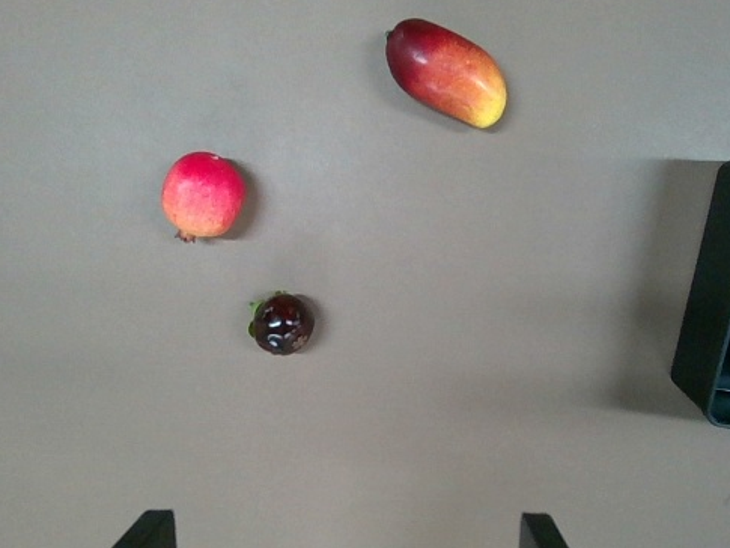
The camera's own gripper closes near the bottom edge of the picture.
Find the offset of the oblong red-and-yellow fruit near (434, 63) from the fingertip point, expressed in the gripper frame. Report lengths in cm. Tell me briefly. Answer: 5.3 centimeters right, 25.5 centimeters up and 36.0 centimeters forward, gripper frame.
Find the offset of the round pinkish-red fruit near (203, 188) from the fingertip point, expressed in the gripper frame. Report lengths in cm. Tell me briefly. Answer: 15.3 centimeters left, 15.0 centimeters up and 37.5 centimeters forward, gripper frame.
